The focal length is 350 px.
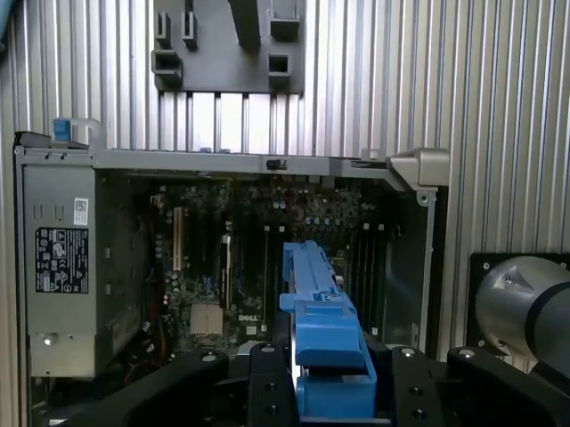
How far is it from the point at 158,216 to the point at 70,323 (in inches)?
6.99

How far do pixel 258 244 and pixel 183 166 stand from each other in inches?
7.43

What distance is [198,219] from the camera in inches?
19.07

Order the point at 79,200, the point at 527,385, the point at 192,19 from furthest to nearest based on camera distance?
1. the point at 192,19
2. the point at 79,200
3. the point at 527,385

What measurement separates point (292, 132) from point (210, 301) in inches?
10.49

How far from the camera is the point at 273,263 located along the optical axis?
0.493 metres

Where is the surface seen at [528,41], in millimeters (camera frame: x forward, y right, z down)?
(515, 360, -262)

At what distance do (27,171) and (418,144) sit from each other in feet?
1.580

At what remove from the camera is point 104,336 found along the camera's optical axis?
1.207 feet

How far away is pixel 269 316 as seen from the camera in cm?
50.0

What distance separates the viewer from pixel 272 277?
19.51 inches

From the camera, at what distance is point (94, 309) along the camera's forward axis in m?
0.344

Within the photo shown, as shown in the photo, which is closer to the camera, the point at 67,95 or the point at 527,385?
the point at 527,385

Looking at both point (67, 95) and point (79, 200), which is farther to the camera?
point (67, 95)

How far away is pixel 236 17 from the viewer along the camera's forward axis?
397 millimetres

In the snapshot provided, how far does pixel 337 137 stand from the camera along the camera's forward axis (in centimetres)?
51.1

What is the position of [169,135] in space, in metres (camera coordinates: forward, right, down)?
(0.494, -0.161, -0.116)

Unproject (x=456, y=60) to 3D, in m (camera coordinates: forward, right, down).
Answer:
(0.516, 0.254, -0.233)

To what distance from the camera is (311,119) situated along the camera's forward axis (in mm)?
507

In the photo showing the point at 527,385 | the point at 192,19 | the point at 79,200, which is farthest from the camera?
the point at 192,19

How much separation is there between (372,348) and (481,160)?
1.607 feet

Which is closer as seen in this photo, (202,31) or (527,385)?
(527,385)

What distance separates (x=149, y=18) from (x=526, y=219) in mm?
628
